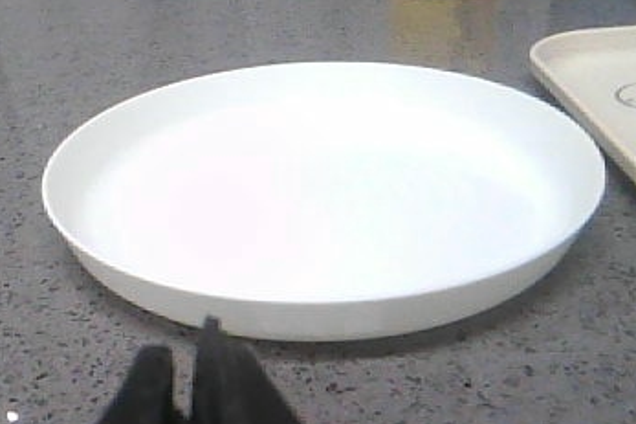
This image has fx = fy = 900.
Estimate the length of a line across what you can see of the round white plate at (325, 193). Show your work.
Physical span ~ 17.0 cm
Opposite edges: (43, 201), (600, 201)
Span in the image = 600 - 43 = 557 px
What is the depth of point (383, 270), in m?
0.28
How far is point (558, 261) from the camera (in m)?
0.26
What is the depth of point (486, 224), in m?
0.30
